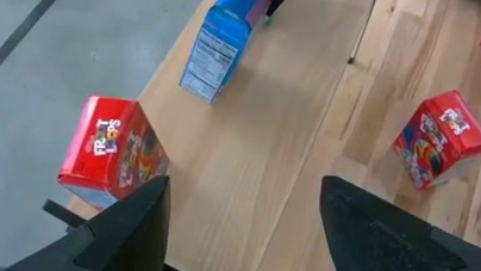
Q: What is the depth gap between the gripper fingertips and the red cereal box at 442,137, along the approach direction only? Give it in centimeters. Round it. Digits only.
A: 29
Q: Am I supposed to move up or down in my camera frame to point at the blue box at 235,14?
A: up
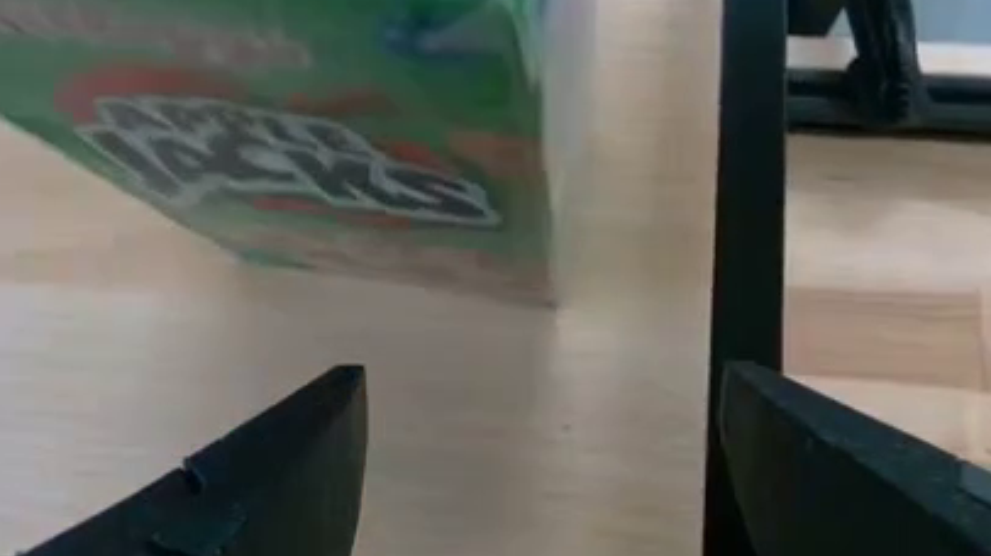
Q: Am I supposed to move up or down in my camera frame to point at the green printed cardboard cereal box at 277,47?
A: up
